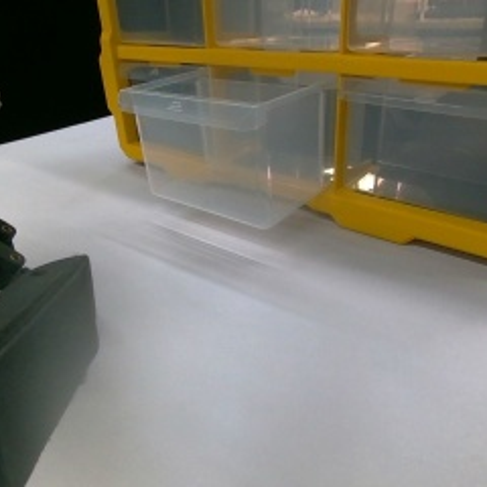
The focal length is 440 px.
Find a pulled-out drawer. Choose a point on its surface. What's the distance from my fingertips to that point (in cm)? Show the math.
Where the fingertips would meet: pixel (293, 277), depth ≈ 11.2 cm
Pulled-out drawer: pixel (230, 143), depth ≈ 26.1 cm
Ahead = object depth - fingertip depth = 26.1 - 11.2 = 14.9 cm
Right of the fingertips ≈ -2.5 cm
Down from the fingertips ≈ -6.8 cm
Distance = √(ahead² + right² + down²) = √(14.9² + (-2.5)² + (-6.8)²) = 16.6 cm
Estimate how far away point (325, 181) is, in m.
0.321
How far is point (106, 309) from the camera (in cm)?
25.6
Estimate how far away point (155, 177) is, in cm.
31.2
